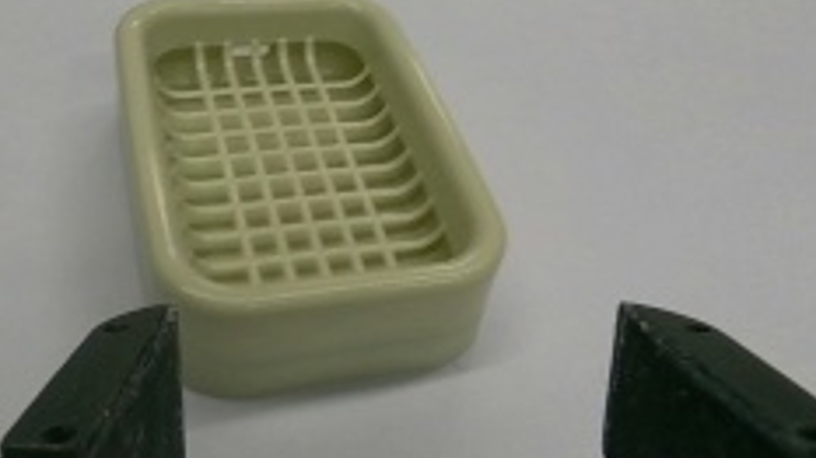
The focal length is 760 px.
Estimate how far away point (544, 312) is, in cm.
20.7
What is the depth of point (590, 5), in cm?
31.2
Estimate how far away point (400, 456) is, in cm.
17.6
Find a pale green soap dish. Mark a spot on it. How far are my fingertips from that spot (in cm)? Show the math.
Where the fingertips would meet: pixel (384, 358), depth: about 11.2 cm
Pale green soap dish: pixel (323, 229), depth: about 19.5 cm
Ahead = object depth - fingertip depth = 19.5 - 11.2 = 8.3 cm
Right of the fingertips: about -0.8 cm
Down from the fingertips: about -2.8 cm
Distance = sqrt(ahead^2 + right^2 + down^2) = sqrt(8.3^2 + (-0.8)^2 + (-2.8)^2) = 8.8 cm
